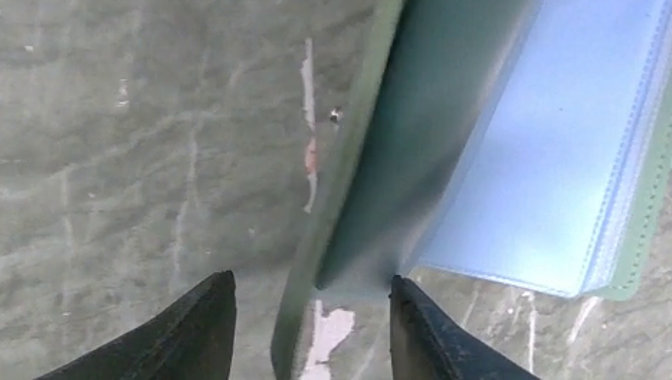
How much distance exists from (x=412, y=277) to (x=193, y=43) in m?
0.10

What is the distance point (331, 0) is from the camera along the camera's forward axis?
16.8cm

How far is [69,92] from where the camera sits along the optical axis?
0.507 ft

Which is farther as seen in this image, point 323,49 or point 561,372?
point 561,372

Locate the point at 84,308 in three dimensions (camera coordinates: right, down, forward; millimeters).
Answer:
(-70, 33, 171)

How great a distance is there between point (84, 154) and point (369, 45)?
8.0cm

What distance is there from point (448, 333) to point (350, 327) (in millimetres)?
99

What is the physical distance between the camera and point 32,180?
158 millimetres

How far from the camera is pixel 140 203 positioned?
0.550 ft

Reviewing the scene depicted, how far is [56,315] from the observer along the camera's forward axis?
0.17 m

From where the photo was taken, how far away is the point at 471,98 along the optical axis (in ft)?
0.53

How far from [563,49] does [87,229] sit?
13.4 centimetres

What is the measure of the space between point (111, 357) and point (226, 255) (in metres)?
0.09

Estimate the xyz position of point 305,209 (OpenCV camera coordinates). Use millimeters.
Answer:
(-9, 6, 183)

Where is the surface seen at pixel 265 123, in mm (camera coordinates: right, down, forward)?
(-19, -18, 172)

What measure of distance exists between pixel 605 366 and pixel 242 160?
0.549ft

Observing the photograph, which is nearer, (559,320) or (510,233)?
(510,233)

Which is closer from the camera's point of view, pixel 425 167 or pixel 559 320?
pixel 425 167

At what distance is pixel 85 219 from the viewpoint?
16.4cm

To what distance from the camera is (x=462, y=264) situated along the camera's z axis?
0.575 feet

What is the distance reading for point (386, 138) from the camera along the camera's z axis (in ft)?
0.54
